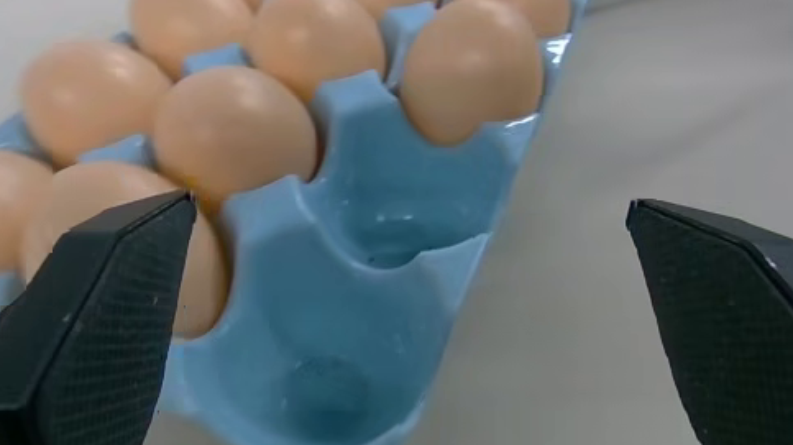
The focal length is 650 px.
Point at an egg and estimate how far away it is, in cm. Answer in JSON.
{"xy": [472, 74], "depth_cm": 18.0}
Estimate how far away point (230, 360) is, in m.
0.137
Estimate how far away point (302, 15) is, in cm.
19.5
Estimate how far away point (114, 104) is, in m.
0.175
